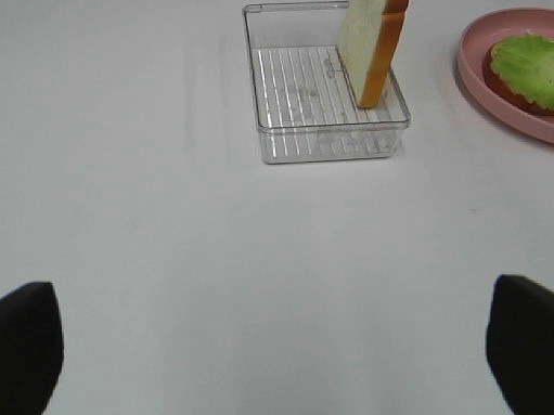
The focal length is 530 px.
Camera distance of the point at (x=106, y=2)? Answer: about 628 mm
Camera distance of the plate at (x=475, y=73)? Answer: about 555 mm
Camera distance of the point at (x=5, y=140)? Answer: about 485 mm
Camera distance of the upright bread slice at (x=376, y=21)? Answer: about 463 mm
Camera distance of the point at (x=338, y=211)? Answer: about 448 mm
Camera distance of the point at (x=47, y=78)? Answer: about 540 mm
